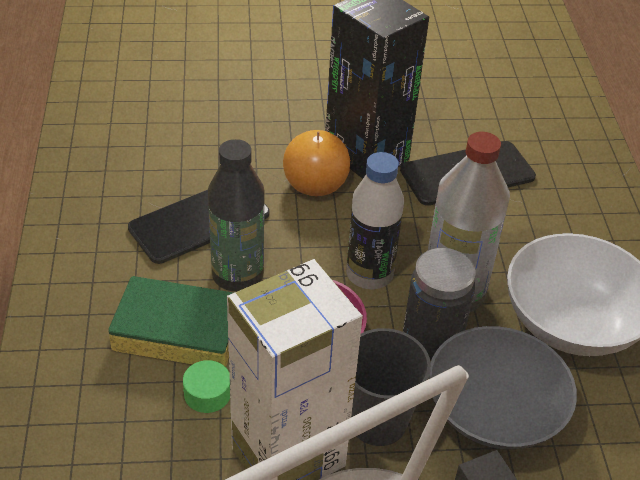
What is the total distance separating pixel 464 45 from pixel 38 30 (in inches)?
69.37

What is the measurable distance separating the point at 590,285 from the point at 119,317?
48.0 centimetres

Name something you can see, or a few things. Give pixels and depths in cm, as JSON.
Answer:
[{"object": "cup", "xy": [388, 375], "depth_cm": 92.2}, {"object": "bottle", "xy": [375, 224], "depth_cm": 97.6}]

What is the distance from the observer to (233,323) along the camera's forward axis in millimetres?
765

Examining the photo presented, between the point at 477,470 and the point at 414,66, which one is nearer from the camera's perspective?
the point at 477,470

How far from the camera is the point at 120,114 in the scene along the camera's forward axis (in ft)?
4.024

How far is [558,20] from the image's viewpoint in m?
1.417

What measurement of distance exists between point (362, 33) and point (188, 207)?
266 millimetres

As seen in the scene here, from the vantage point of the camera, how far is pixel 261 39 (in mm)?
1352

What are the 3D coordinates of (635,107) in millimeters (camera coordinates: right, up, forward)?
(835, 350, 2666)

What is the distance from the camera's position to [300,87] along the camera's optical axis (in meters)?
1.281

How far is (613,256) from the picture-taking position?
1036 mm

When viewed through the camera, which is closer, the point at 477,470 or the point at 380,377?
the point at 477,470

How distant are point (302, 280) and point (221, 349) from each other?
7.92 inches

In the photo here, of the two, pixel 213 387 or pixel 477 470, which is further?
pixel 213 387

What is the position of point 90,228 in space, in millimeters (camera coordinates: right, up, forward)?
(-247, 12, 1087)

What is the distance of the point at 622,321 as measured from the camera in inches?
39.87

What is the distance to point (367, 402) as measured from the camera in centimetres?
85.2
